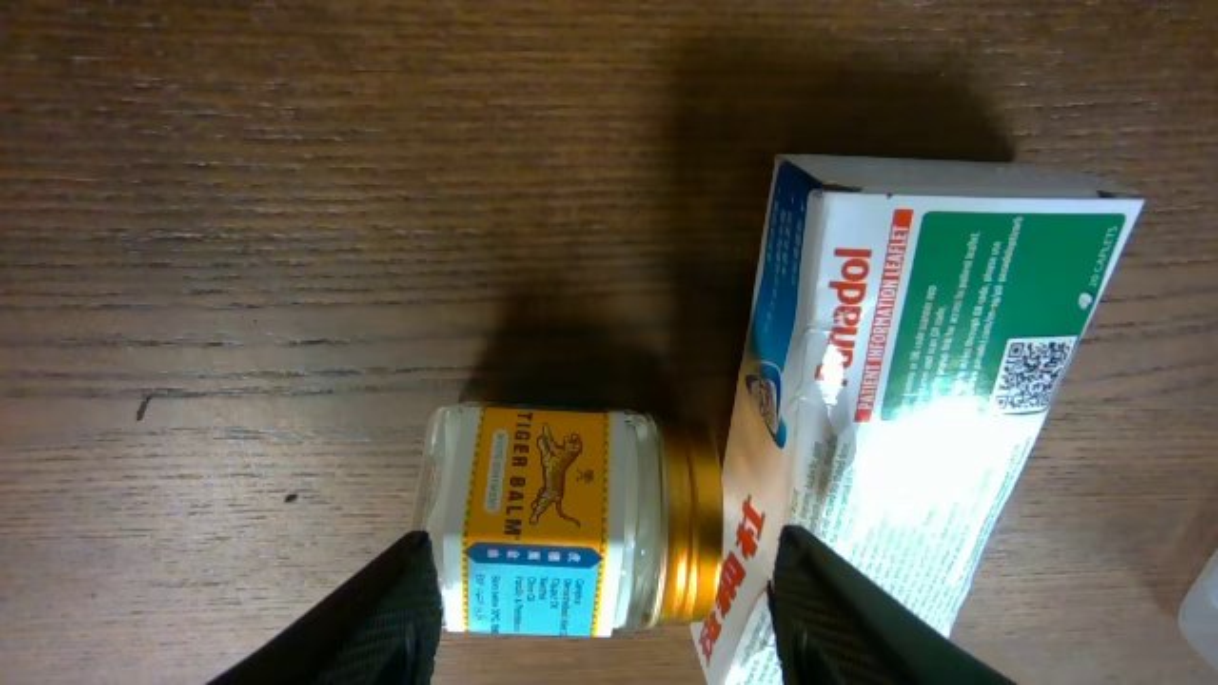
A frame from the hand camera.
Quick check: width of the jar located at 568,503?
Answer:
2.1in
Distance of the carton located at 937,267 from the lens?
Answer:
3.5in
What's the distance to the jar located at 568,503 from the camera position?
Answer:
4.0in
